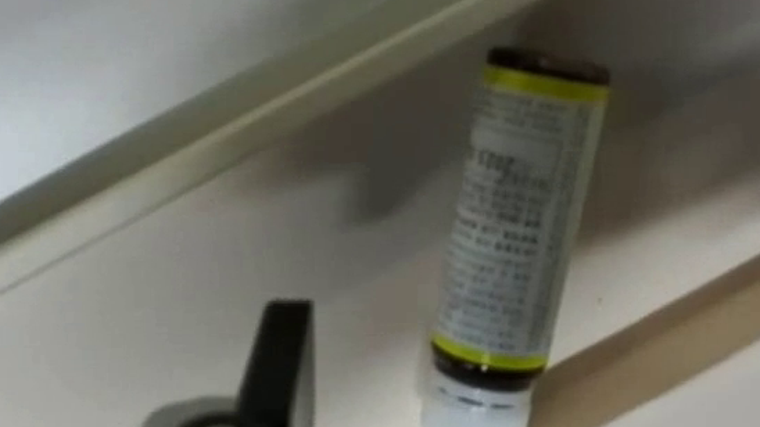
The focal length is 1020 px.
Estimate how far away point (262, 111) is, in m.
0.186
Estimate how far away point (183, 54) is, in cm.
19.8
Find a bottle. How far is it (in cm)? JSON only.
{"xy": [540, 110], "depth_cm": 19.0}
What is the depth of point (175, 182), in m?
0.187
